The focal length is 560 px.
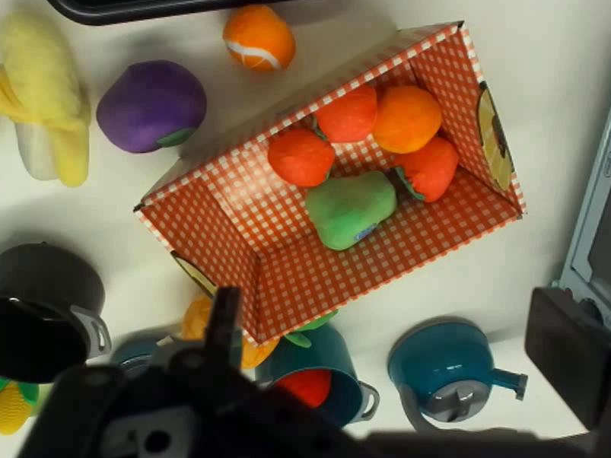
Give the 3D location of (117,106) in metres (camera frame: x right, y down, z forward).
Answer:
(-0.140, -0.092, 0.411)

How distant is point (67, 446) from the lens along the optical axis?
0.09 metres

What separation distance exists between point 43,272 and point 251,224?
0.19 meters

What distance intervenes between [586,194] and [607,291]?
97 millimetres

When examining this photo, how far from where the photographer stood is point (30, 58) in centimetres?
38.8

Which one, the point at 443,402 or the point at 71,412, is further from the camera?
the point at 443,402

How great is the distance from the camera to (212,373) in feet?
0.36

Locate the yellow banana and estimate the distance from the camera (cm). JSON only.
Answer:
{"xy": [45, 87], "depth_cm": 39.4}

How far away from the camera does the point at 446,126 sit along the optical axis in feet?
1.62

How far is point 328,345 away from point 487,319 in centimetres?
21.9

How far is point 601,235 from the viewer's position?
0.56 meters

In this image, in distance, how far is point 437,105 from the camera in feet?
1.54

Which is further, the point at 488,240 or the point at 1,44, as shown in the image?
the point at 488,240

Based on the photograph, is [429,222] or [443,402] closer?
[429,222]

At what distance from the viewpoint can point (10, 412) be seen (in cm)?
54.7

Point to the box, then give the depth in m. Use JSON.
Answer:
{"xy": [350, 273], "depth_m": 0.508}

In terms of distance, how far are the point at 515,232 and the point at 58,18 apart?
1.606 feet

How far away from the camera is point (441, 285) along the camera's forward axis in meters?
0.65

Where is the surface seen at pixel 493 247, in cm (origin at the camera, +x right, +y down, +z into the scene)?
(20.6, 2.1, 62.6)
